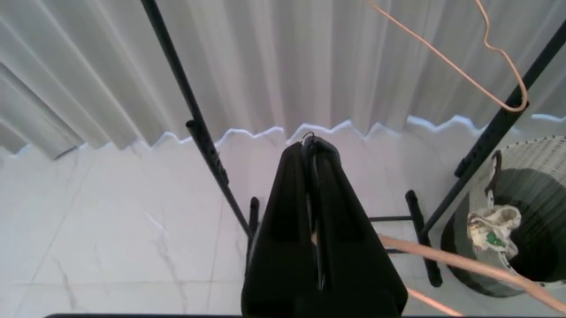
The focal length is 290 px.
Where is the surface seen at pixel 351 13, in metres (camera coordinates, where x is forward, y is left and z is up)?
(1.059, -0.262, 0.549)

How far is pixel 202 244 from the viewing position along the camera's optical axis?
1.266 metres

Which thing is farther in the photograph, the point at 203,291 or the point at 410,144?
the point at 410,144

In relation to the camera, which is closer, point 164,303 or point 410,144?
point 164,303

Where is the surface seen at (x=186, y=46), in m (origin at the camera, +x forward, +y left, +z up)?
(1.168, 0.386, 0.471)

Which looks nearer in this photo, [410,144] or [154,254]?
[154,254]

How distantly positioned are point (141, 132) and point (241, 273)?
91.3 cm

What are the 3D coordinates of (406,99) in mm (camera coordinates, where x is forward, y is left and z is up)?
(1340, -586, 291)

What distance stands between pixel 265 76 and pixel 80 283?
47.32 inches

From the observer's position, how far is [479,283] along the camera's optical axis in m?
0.948

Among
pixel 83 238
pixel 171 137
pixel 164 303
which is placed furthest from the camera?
pixel 171 137

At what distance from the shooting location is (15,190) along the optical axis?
1.516m

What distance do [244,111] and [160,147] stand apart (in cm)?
52.8

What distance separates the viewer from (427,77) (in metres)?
1.266

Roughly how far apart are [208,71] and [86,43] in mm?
480

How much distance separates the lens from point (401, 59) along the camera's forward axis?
119.5 cm

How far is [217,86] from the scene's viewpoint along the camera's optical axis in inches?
53.94

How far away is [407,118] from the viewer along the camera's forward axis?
1.429 metres

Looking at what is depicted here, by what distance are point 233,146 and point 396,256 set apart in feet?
3.120

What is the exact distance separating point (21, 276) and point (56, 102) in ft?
2.615

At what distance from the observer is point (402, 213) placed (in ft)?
4.163

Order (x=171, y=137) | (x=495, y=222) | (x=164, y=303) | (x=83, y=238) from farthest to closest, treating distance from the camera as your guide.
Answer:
(x=171, y=137)
(x=83, y=238)
(x=164, y=303)
(x=495, y=222)

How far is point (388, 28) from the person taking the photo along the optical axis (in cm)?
107.3
